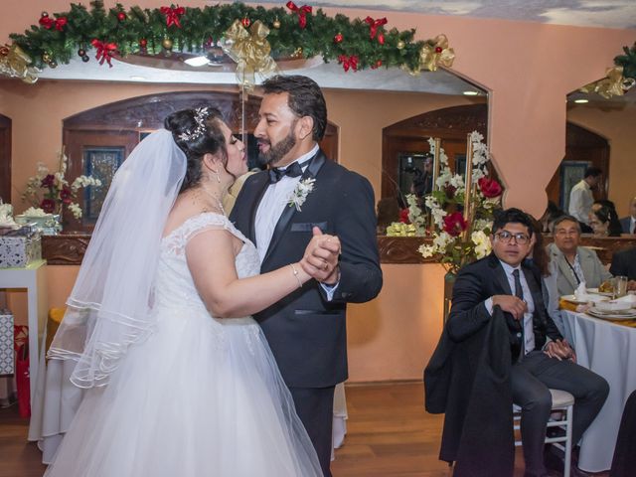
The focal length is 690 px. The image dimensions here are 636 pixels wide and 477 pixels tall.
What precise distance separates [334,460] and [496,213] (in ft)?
5.15

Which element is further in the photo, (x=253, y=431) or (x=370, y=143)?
(x=370, y=143)

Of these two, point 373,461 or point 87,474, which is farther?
point 373,461

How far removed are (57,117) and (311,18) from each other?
1.81 meters

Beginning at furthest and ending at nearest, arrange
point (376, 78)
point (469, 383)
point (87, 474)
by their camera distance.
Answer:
1. point (376, 78)
2. point (469, 383)
3. point (87, 474)

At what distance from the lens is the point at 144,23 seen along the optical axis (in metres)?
4.14

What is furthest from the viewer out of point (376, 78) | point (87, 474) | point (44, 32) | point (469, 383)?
point (376, 78)

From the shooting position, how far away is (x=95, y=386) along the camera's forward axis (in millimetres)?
2010

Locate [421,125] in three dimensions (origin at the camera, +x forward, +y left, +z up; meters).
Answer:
(4.99, -0.76, 0.82)

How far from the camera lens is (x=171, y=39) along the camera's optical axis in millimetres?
4215

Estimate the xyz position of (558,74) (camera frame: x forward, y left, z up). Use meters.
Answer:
(5.08, -1.79, 1.22)

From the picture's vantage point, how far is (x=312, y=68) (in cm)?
471

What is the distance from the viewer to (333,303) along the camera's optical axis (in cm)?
208

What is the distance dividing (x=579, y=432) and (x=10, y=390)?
3.55 metres

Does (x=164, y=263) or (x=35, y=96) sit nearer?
(x=164, y=263)

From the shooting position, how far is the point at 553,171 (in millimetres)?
5137

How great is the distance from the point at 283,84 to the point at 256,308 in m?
0.80

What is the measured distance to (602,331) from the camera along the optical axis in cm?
340

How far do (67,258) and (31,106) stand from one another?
1031 millimetres

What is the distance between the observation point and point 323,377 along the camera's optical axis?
211cm

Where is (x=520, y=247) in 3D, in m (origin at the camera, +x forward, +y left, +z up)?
(3.41, -1.01, -0.05)

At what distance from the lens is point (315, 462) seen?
206cm

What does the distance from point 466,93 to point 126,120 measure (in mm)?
2423
